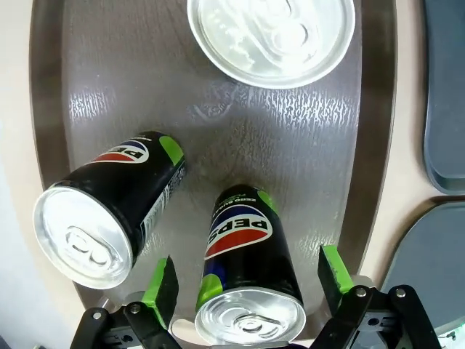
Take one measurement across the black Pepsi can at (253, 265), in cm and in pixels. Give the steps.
True size ≈ 4.4 cm
Edges: (204, 265), (292, 265)
Apparent size = 292 - 204 = 88 px
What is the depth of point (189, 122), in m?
0.20
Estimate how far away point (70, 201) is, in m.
0.09
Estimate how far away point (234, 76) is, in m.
0.07
